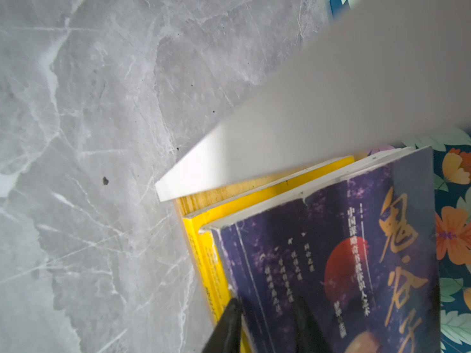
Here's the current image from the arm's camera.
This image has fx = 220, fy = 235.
The camera is separated from the red disc at (346, 267) by 11.9 centimetres.
The remaining forward travel before the fingers are even with the yellow paperback at (207, 265) is 2.1 centimetres.
To point right at the yellow paperback at (207, 265), I need to shift 2.9 centimetres left and 0.3 centimetres up.
With respect to the gripper tips, the lateral displacement of the red disc at (346, 267) is 4.6 centimetres right.
